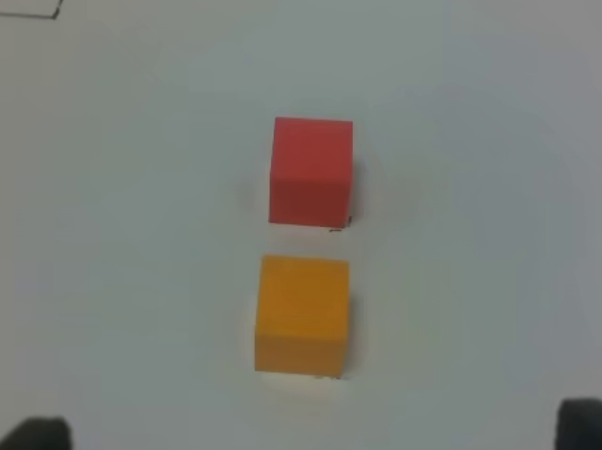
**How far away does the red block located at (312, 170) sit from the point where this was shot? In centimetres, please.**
It's about 41.1 cm away.

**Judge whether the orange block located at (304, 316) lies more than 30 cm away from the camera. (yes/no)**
yes

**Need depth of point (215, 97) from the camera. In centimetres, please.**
Approximately 49.1 cm.

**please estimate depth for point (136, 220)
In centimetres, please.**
Estimated at 43.8 cm.

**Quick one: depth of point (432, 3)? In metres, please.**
Looks like 0.549 m.

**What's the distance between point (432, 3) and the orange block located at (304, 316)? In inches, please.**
I get 10.8 in.

